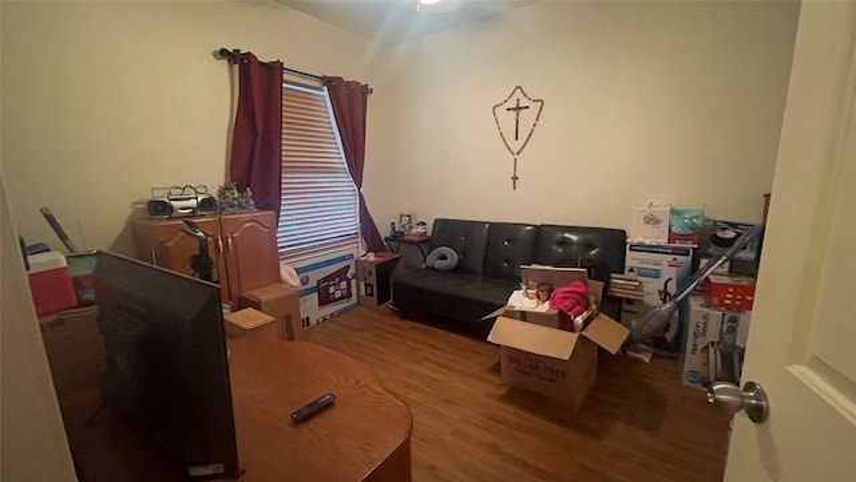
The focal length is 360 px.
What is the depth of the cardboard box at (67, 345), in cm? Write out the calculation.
Edges: (66, 310), (85, 388)
True span ≈ 32.7 cm
Apparent span = sqrt((85 - 66)^2 + (388 - 310)^2) = 80 px
Distance from the camera = focal length * true span / apparent span = 360 * 32.7 / 80 = 147.2 cm
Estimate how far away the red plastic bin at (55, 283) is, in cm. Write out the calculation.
Edges: (42, 252), (57, 313)
True span ≈ 26.4 cm
Apparent span = sqrt((57 - 42)^2 + (313 - 252)^2) = 63 px
Distance from the camera = focal length * true span / apparent span = 360 * 26.4 / 63 = 150.9 cm
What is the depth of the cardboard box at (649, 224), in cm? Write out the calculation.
Edges: (629, 224), (669, 224)
True span ≈ 28.8 cm
Apparent span = 669 - 629 = 40 px
Distance from the camera = focal length * true span / apparent span = 360 * 28.8 / 40 = 259.2 cm
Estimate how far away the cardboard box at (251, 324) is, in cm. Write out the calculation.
Edges: (224, 323), (277, 322)
True span ≈ 31.6 cm
Apparent span = sqrt((277 - 224)^2 + (323 - 322)^2) = 53 px
Distance from the camera = focal length * true span / apparent span = 360 * 31.6 / 53 = 214.6 cm
